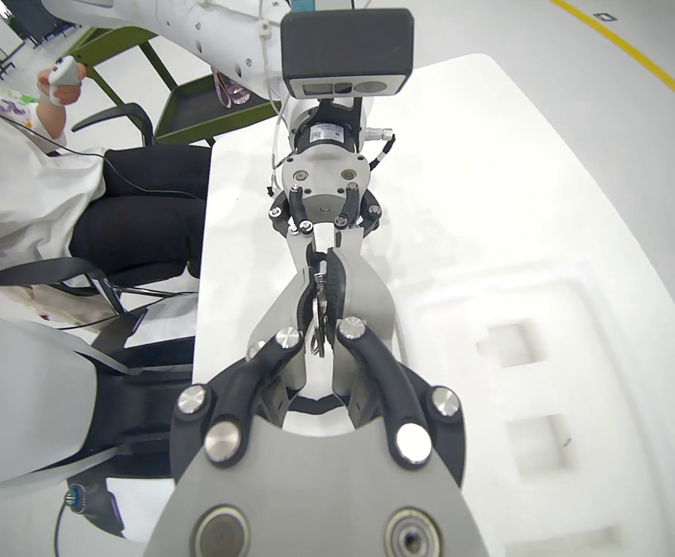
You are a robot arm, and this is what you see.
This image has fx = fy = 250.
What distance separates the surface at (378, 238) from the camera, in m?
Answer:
Roughly 0.361 m.
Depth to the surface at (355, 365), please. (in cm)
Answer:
Roughly 8.2 cm.
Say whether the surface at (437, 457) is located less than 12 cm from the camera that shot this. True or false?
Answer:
True.
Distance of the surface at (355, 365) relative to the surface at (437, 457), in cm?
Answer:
Roughly 3.3 cm.
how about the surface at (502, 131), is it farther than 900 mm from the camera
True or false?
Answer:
False.
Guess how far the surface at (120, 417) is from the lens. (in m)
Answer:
Roughly 0.594 m.
